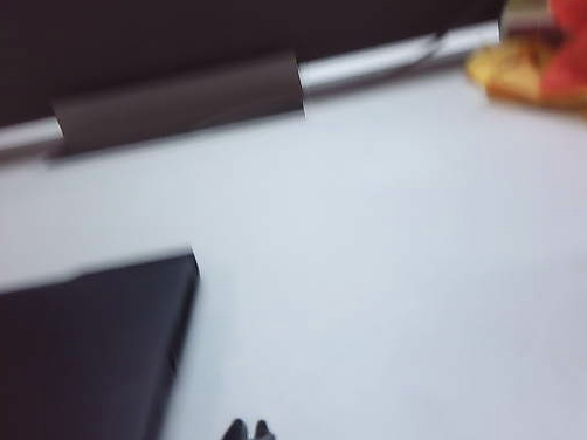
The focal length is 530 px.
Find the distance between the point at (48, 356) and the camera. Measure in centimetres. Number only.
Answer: 36.1
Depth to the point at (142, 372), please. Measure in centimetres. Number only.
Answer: 32.8
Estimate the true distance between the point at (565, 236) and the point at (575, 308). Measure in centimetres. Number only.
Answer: 7.3
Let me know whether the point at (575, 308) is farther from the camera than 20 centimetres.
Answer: Yes
